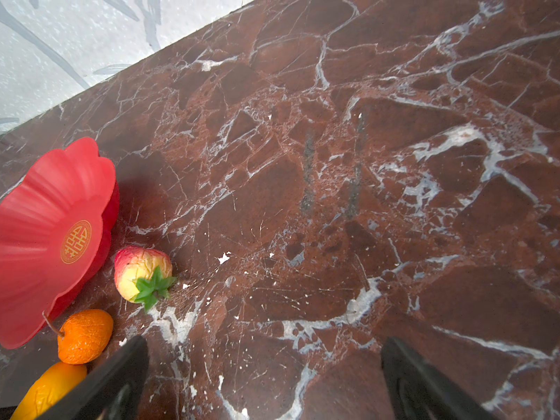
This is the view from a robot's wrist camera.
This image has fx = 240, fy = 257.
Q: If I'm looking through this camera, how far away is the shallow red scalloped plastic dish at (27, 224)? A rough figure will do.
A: 0.33 m
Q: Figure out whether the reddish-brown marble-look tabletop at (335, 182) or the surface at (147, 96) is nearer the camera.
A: The reddish-brown marble-look tabletop at (335, 182)
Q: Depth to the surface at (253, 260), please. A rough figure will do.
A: 0.23 m
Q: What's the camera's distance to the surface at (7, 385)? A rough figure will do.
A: 0.27 m
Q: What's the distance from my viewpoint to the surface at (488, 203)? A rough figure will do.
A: 0.19 m
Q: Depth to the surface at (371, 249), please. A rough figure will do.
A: 0.20 m
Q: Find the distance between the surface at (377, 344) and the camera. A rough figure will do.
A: 0.18 m
